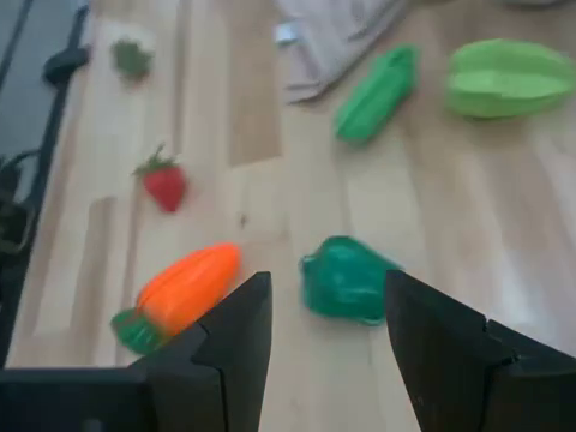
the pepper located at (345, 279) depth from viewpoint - 205 millimetres
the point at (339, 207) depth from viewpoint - 273 millimetres
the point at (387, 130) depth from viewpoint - 288 millimetres
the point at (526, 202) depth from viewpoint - 238 millimetres
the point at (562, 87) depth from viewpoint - 235 millimetres
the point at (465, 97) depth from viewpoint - 249 millimetres
